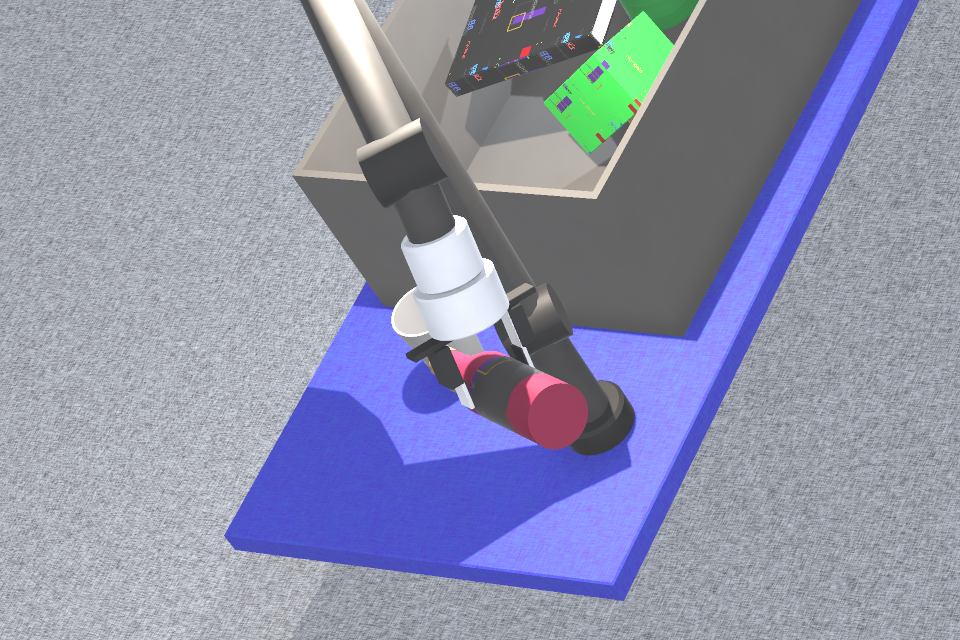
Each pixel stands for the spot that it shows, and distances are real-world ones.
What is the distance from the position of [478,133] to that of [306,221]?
1.605 m

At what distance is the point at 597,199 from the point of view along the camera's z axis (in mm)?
3836

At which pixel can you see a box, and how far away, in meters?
[611, 83], 4.013 meters

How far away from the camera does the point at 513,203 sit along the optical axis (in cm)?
391.5

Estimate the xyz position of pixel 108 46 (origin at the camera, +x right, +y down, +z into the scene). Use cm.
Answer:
(-62.4, -45.9, 643.2)

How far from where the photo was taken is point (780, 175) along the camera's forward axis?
4.071 meters

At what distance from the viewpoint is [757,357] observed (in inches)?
207.36

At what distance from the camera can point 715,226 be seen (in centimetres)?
400.7

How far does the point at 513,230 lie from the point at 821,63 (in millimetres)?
425

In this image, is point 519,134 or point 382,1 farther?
point 382,1

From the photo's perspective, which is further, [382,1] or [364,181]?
[382,1]

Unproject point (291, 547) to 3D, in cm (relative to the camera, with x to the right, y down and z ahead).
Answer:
(-19.9, 24.0, 404.5)

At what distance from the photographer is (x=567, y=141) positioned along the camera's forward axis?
4.258 metres

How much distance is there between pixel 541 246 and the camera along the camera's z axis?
3959mm

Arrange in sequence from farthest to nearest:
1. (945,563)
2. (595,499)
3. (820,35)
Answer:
(945,563) → (820,35) → (595,499)

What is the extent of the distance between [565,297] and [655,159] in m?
0.200

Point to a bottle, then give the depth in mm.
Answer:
[523,398], 3381 mm

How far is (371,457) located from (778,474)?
1159 mm

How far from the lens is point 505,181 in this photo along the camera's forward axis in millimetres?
4260
